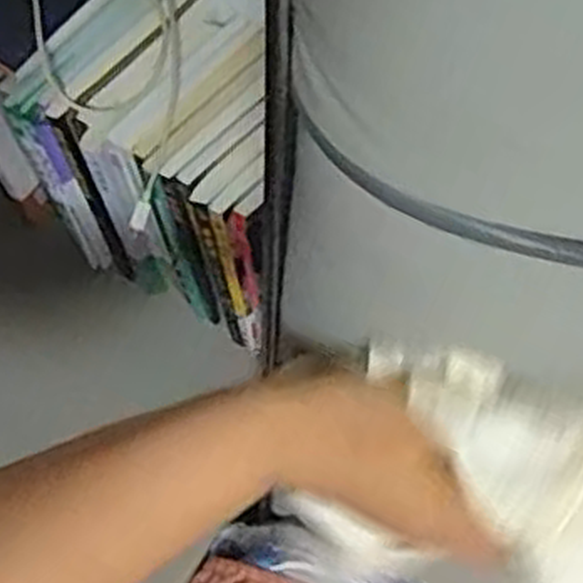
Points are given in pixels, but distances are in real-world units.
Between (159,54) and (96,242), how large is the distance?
21.6 centimetres

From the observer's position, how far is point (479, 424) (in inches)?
14.97

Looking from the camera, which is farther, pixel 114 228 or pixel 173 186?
pixel 114 228

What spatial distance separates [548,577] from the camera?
14.70 inches

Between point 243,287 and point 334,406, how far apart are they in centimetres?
43.6

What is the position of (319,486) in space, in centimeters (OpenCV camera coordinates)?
(1.1, 8.0, 39.4)

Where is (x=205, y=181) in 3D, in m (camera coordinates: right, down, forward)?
(-0.065, -0.082, 0.736)

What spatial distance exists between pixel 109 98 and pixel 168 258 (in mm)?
179

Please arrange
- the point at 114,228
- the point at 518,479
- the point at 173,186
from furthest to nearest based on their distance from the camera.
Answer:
the point at 114,228
the point at 173,186
the point at 518,479

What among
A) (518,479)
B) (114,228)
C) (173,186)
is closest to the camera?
(518,479)

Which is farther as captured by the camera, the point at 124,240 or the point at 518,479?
the point at 124,240

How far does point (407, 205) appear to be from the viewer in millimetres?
307

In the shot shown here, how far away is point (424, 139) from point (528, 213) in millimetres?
42

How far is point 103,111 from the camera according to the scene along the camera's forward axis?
2.501ft

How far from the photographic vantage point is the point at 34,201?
99.1 cm

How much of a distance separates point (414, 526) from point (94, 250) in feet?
2.038

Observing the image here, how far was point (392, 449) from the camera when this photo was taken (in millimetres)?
384

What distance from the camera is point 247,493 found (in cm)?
38.9

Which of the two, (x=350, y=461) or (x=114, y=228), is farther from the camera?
(x=114, y=228)

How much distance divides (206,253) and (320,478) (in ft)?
1.429

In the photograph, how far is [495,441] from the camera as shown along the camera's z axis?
14.93 inches

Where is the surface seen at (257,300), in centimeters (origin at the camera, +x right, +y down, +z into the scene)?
(-2.9, 0.9, 83.3)

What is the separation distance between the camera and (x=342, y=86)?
0.941 feet
